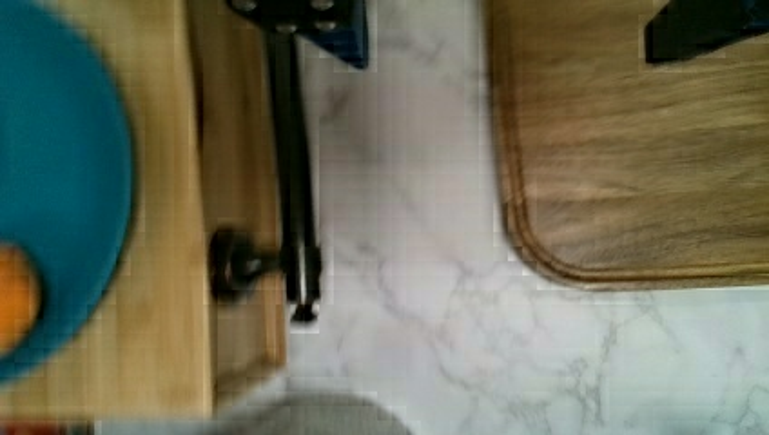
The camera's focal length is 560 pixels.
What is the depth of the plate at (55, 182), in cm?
30.4
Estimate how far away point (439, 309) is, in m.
0.415
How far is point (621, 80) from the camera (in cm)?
39.0
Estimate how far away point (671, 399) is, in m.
0.390
